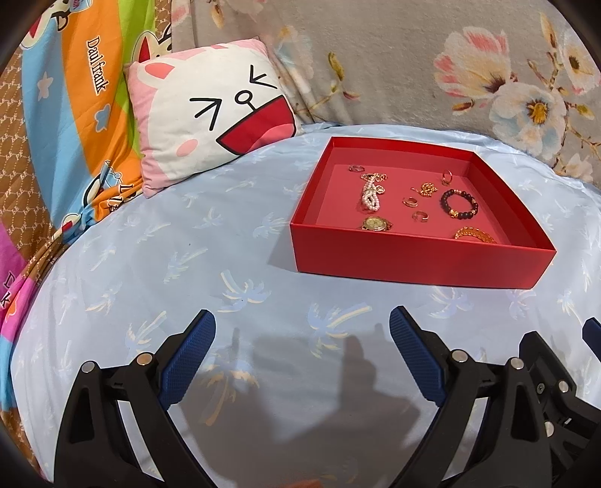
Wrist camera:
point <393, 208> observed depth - 25.3 cm
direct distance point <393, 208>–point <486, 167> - 17.1 cm
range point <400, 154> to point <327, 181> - 13.7 cm
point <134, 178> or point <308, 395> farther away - Point <134, 178>
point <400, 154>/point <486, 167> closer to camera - Point <486, 167>
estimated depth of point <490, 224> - 21.3 cm
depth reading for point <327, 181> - 29.8 cm
